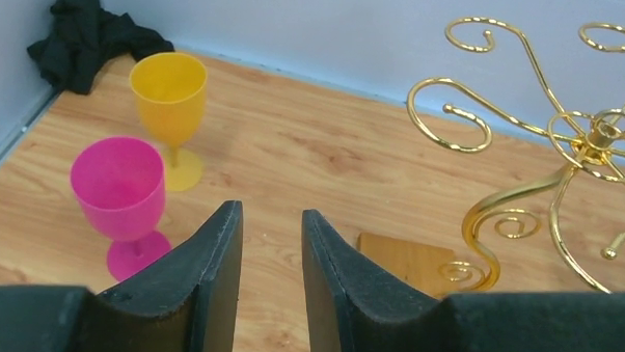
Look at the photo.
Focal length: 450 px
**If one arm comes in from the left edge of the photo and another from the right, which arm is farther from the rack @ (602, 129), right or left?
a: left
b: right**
a

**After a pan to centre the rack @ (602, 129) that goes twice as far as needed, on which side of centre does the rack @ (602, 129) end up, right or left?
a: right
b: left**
b

